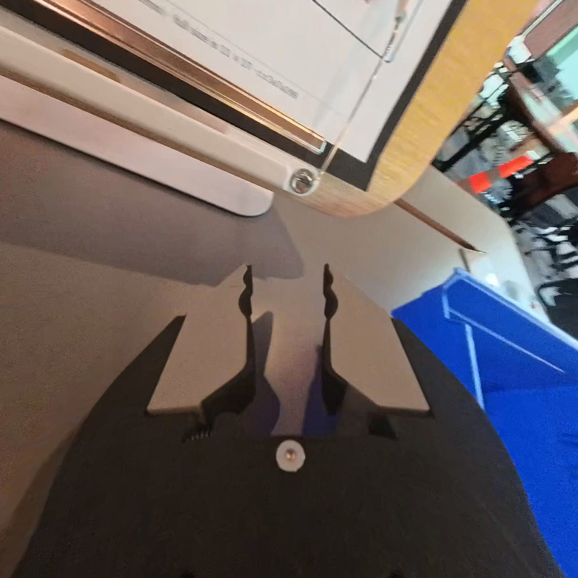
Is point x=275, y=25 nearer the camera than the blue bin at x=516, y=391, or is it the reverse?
point x=275, y=25
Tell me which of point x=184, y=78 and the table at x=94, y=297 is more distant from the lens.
the table at x=94, y=297
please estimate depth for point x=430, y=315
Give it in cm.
13.5 centimetres
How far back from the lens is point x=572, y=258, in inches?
119.2 inches
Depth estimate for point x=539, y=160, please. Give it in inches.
99.6 inches
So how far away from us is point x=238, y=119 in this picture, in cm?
11.2 centimetres
